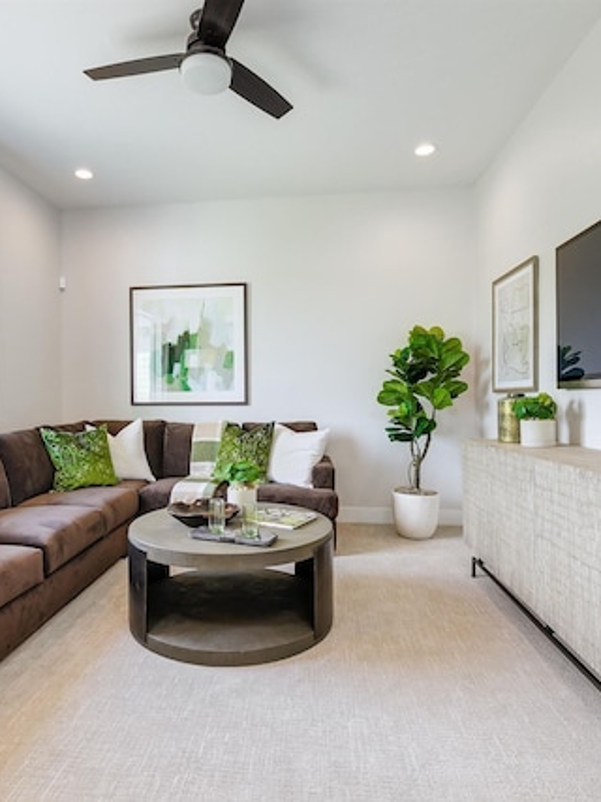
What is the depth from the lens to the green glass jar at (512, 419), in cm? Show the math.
Opposite edges: (511, 393), (506, 443)
Physical size parallel to the image plane ≈ 28.0 cm
Size in pixels = sqrt((511 - 506)^2 + (443 - 393)^2) = 50 px
Focal length ≈ 530 px
Depth = focal length * physical size / size in pixels = 530 * 28.0 / 50 = 296.8 cm
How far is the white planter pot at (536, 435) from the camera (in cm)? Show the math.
Opposite edges: (519, 433), (557, 433)
Physical size parallel to the image plane ≈ 19.2 cm
Size in pixels = 557 - 519 = 38 px
Depth = focal length * physical size / size in pixels = 530 * 19.2 / 38 = 267.8 cm
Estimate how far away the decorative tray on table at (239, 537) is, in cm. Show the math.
Opposite edges: (190, 532), (276, 541)
Physical size parallel to the image plane ≈ 39.1 cm
Size in pixels = sqrt((276 - 190)^2 + (541 - 532)^2) = 86 px
Depth = focal length * physical size / size in pixels = 530 * 39.1 / 86 = 241.0 cm
